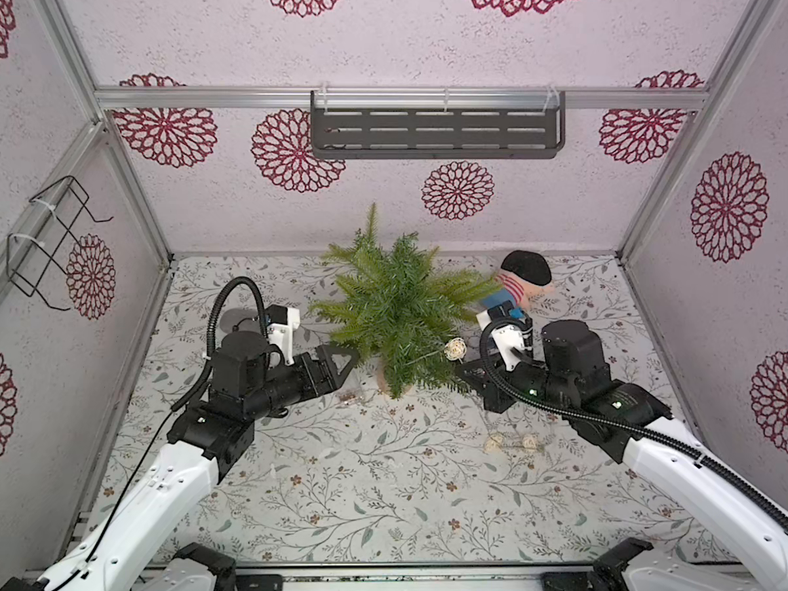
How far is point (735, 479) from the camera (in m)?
0.472
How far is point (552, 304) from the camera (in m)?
1.142
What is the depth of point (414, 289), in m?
0.760
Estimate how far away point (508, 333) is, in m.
0.682
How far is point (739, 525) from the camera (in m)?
0.450
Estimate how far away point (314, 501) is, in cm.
85.5
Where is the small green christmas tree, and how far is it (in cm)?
(399, 309), 76.9 cm
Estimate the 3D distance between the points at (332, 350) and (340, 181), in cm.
54.4
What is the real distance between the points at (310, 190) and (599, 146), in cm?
64.8
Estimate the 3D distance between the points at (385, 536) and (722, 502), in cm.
51.7
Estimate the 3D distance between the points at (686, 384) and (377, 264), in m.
0.785
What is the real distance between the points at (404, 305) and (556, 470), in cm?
43.5
